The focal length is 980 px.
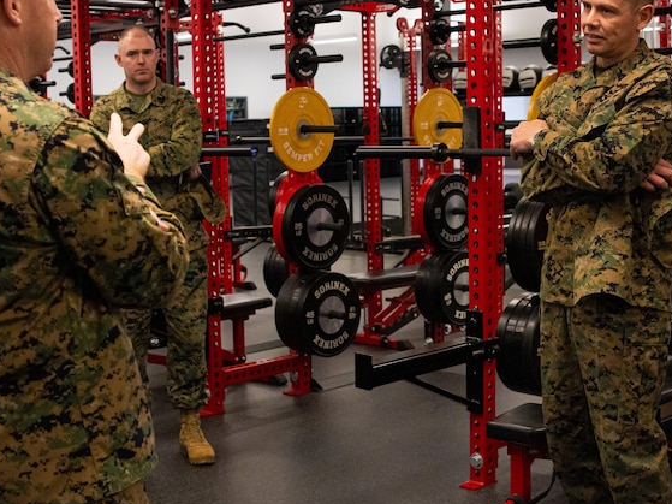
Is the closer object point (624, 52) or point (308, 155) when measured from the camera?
point (624, 52)

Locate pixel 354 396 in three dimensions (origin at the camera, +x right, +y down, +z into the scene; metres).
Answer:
(0.10, 0.78, 5.33)

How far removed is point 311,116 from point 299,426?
1.55 m

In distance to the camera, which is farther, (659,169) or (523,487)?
(523,487)

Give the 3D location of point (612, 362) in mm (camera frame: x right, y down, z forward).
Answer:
(718, 287, 2520)

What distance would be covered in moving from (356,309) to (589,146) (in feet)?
9.77

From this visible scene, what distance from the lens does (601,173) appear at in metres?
2.46

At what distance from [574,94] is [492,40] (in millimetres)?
797

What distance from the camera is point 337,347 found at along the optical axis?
5247mm

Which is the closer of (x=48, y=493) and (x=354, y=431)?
(x=48, y=493)

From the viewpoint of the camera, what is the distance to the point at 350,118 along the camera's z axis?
11.3 metres

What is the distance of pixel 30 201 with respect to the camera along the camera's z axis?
55.1 inches

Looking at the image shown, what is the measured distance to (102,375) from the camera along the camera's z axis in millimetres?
1528

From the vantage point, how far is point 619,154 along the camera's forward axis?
2434 mm

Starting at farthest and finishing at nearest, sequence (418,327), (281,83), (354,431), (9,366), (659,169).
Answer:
(281,83) → (418,327) → (354,431) → (659,169) → (9,366)

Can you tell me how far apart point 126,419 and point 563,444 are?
1523 millimetres

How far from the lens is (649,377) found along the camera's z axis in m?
2.53

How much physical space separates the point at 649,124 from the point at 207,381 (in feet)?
10.0

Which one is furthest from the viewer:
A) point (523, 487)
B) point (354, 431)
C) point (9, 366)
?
point (354, 431)

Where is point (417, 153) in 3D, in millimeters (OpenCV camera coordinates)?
(281, -338, 3358)

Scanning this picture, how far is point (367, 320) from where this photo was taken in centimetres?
672

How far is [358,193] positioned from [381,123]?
23.1ft

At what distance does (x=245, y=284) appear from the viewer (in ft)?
23.8
